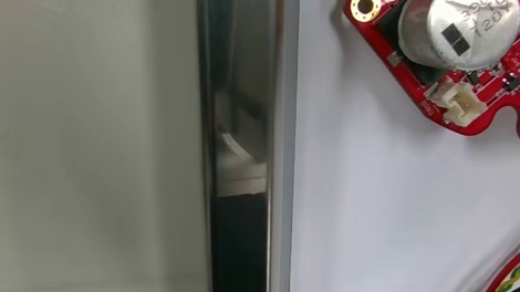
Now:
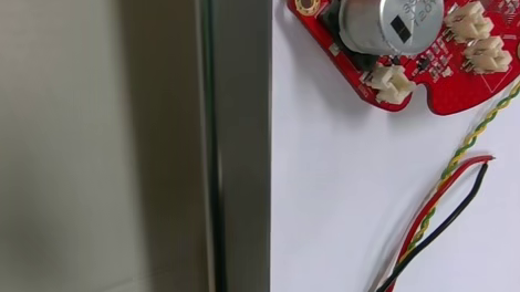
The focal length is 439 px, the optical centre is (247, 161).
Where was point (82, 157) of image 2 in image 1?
out of view
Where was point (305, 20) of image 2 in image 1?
moved
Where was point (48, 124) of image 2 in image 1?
out of view
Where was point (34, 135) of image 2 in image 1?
out of view
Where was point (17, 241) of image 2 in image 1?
out of view
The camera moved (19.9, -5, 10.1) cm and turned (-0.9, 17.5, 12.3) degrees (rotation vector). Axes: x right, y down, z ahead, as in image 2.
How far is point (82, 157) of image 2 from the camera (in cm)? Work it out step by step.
Match in image 1: out of view, so can't triangulate
Estimated depth ≈ 9.0 cm
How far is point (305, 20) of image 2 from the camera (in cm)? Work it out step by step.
Match in image 1: it moved, so can't triangulate
Estimated depth ≈ 10.3 cm
